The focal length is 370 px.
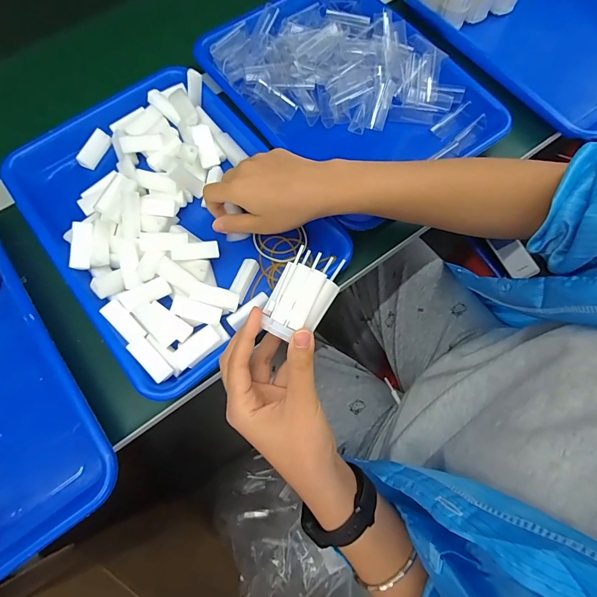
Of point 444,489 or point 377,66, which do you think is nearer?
point 444,489

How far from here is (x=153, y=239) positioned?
359 mm

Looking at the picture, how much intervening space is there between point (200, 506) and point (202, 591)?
0.974ft

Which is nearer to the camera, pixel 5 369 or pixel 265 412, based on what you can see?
pixel 265 412

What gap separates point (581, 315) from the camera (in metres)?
0.278

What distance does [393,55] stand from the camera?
1.452ft

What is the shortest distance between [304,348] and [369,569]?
182 mm

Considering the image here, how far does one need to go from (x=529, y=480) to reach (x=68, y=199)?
49.0cm

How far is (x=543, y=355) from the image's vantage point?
0.973 ft

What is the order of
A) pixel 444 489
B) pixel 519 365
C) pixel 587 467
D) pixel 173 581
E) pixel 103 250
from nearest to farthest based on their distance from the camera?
1. pixel 587 467
2. pixel 444 489
3. pixel 519 365
4. pixel 103 250
5. pixel 173 581

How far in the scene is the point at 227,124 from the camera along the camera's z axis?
42.6 centimetres

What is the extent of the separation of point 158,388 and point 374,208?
25.2cm

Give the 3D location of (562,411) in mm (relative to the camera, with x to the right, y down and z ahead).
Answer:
(173, 74, 245)

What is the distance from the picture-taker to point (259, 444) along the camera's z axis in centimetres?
26.5

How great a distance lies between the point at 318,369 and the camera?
53.0cm

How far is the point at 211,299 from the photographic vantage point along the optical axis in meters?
0.346

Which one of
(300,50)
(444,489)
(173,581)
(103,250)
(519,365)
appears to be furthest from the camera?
(173,581)

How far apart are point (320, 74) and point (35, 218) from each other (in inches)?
14.16

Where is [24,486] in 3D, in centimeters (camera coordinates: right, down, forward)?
(-24.8, 17.0, 33.0)

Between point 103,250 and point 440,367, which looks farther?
point 440,367

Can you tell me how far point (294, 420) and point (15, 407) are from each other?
0.295m

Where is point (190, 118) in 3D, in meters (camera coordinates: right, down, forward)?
(-0.125, -0.208, 0.419)

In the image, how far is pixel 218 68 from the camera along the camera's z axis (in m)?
0.444
